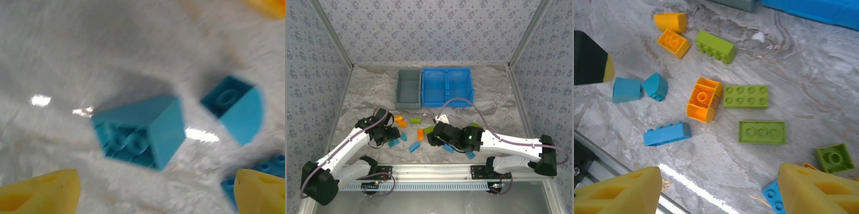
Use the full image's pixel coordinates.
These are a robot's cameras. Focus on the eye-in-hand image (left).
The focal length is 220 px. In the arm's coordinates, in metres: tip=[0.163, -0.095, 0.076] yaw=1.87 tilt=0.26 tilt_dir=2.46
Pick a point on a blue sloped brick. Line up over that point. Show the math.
Blue sloped brick: pixel (140, 132)
Going straight down, the gripper lands at: (143, 141)
Gap right in the picture ≈ -0.001 m
Gap up in the picture ≈ 0.006 m
Picture right, in the arm's axes = (cos(yaw), sin(yaw)) = (cos(1.87), sin(1.87)) = (-0.295, 0.956)
Picture up, in the arm's axes = (-sin(yaw), cos(yaw)) = (-0.956, -0.295)
Move = gap right · picture right + gap up · picture up = -0.001 · (-0.295, 0.956) + 0.006 · (-0.956, -0.295) = (-0.005, -0.003) m
New position = tip + move = (0.163, -0.095) + (-0.005, -0.003) = (0.158, -0.098) m
Distance to move = √((-0.005)² + (-0.003)²) = 0.006 m
Lined up before moving (within 0.02 m)? 0.006 < 0.02, so yes
